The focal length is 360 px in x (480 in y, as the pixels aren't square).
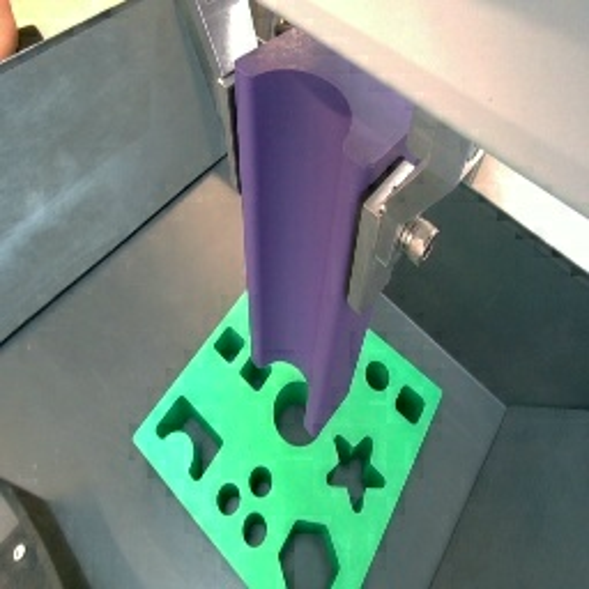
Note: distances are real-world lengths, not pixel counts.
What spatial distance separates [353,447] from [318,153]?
27.8 cm

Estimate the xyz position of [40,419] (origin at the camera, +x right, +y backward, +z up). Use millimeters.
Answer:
(-284, -408, -108)

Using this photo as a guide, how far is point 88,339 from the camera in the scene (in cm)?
45.2

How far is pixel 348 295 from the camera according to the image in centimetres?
13.7

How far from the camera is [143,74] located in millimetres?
529

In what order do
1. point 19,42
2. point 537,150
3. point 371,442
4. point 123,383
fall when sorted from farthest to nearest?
1. point 19,42
2. point 123,383
3. point 371,442
4. point 537,150

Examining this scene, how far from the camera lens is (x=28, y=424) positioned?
40.5cm

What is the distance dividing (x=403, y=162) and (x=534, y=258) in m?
0.321

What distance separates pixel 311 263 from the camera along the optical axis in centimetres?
16.1

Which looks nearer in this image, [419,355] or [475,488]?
[475,488]

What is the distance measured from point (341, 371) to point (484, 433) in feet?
1.023

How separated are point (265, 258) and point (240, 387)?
0.742 feet

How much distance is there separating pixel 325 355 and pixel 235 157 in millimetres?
77

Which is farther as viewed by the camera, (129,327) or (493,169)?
(493,169)

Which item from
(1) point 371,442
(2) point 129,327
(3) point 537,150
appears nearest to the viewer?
(3) point 537,150

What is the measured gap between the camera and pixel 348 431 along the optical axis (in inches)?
14.22

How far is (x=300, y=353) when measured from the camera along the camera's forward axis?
21.2 cm

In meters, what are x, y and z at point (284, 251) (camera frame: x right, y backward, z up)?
(-0.002, -0.168, 0.015)

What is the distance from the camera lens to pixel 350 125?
0.113m

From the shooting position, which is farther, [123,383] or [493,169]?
[493,169]

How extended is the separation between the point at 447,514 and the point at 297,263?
325 mm

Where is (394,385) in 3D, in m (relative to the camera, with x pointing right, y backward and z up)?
(0.114, -0.383, -0.073)

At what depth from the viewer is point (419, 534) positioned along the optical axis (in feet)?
1.206
